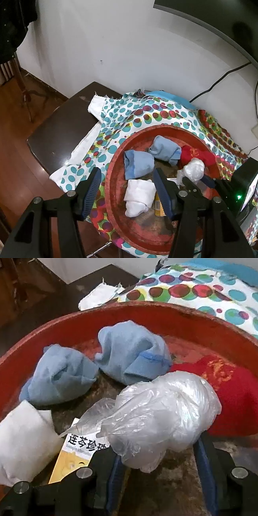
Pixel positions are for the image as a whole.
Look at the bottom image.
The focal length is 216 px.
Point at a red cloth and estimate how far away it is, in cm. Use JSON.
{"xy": [253, 402], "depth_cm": 13.6}
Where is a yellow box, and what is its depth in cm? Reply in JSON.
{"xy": [78, 454], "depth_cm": 13.9}
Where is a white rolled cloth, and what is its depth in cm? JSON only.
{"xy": [19, 447], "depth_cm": 12.5}
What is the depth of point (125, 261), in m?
0.578
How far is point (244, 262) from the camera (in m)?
0.312
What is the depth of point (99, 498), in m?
0.067
